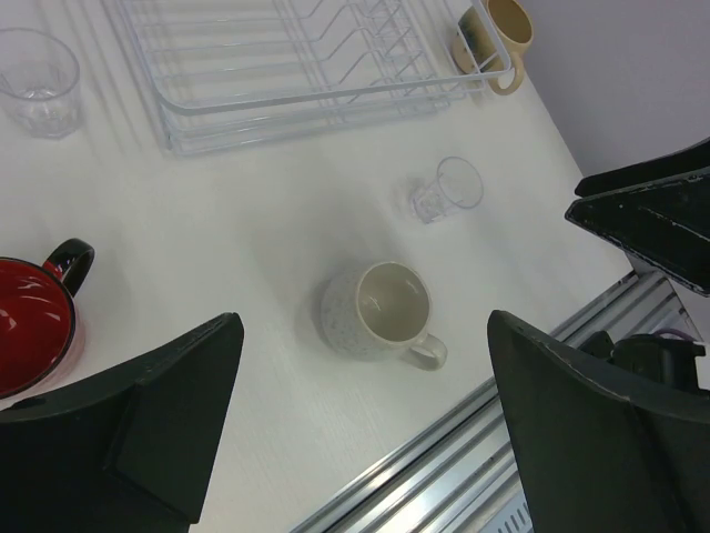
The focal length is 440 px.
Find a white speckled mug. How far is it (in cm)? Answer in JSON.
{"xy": [375, 308], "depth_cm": 44.3}
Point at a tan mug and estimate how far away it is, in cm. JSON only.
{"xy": [511, 21], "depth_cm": 62.0}
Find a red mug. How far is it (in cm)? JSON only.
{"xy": [40, 324], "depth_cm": 34.0}
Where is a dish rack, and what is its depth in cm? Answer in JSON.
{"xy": [240, 71], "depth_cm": 48.2}
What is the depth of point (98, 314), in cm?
36.0
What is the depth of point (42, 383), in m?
0.277
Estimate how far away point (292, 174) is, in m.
0.474
